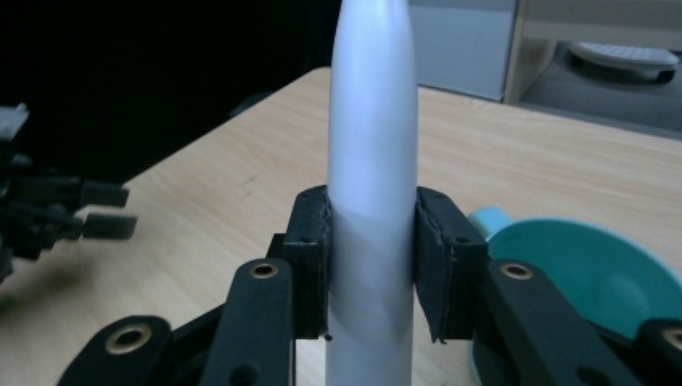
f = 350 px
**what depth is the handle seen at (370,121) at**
87 mm.

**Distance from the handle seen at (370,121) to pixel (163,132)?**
Roughly 1067 mm.

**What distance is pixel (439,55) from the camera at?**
1260 mm or so.

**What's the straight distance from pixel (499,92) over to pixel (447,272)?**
Somewhere around 1250 mm.

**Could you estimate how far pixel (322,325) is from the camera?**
I'd estimate 78 mm.

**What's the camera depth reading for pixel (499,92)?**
I'd estimate 1161 mm.

